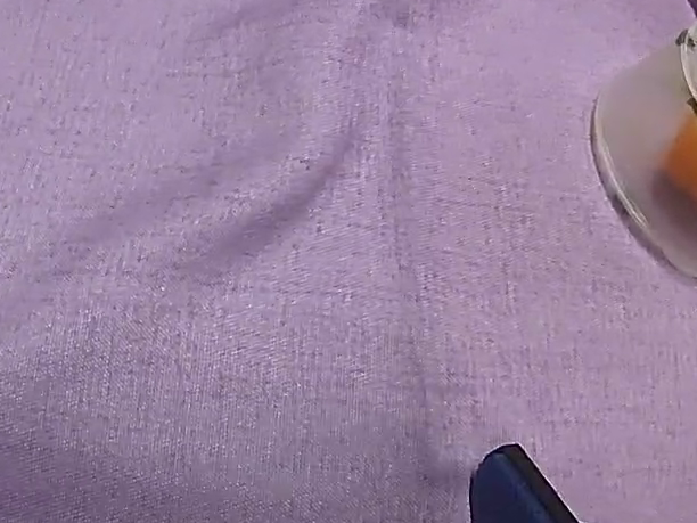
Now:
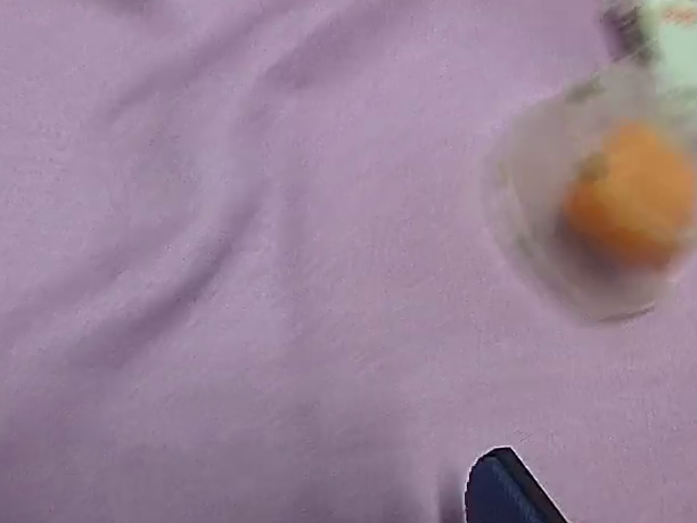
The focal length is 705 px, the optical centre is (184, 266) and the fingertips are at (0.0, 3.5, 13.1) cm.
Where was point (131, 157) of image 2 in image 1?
[229, 77]
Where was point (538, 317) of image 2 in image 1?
[638, 270]
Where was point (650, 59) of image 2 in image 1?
out of view
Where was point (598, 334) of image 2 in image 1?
out of view
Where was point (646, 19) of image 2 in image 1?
out of view
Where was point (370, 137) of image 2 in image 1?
[472, 78]
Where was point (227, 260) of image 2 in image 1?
[328, 182]
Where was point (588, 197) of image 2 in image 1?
[696, 138]
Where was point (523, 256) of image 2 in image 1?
[622, 209]
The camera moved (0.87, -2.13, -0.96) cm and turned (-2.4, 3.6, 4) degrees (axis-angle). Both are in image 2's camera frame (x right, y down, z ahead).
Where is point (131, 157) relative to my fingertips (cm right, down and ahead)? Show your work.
In image 1: (229, 77)
Lens distortion: small
Without the rotation = (229, 77) rotated by (2.4, -3.6, -4) degrees = (170, 44)
Parallax in y = 44 - 157 = -113 px
Pixels from centre = 44 - 266 = -222 px
Depth = (focal length * move down - pixels from centre * move ahead) / parallax = (705 * (-2.13) - (-222) * (-0.96)) / (-113) = (-1501.65 - 213.12) / (-113) = -1714.77 / (-113) = 15.2 cm
Right of the camera = (x - centre x) * depth / focal length = (131 - 184) * 15.2 / 705 = -1.1 cm
Down from the camera = (y - centre y) * depth / focal length = (157 - 266) * 15.2 / 705 = -2.4 cm
From the fingertips = (right, down, depth) - fingertips = (-1.1, -2.4, 15.2) - (0.0, 3.5, 13.1) = (-1.1, -5.9, 2.1) cm
Between the fingers? no
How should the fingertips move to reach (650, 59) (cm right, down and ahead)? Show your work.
In image 1: out of view, so can't triangulate
Depth ~ 14.9 cm
Right of the camera ~ 12.2 cm
Down from the camera ~ -5.4 cm
From the fingertips = (right, down, depth) - fingertips = (12.2, -5.4, 14.9) - (0.0, 3.5, 13.1) = (12.2, -8.9, 1.8) cm
Between the fingers? no
